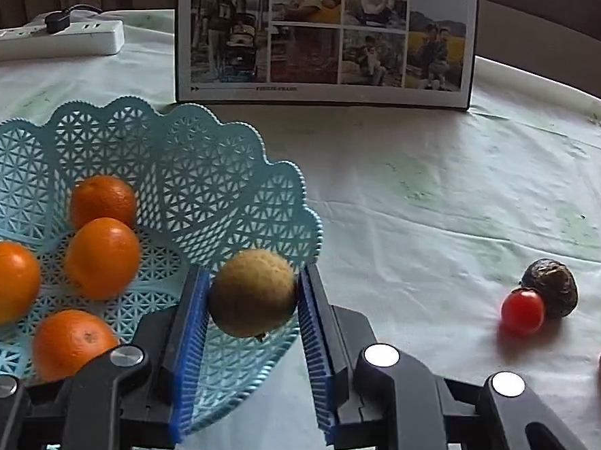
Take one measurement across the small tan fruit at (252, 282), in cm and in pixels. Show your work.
Actual span ≈ 2.5 cm
Edge pixels: (252, 249), (252, 336)
Span in pixels = 336 − 249 = 87 px
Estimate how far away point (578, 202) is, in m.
0.283
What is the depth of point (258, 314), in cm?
10.9
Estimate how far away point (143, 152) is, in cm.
25.8
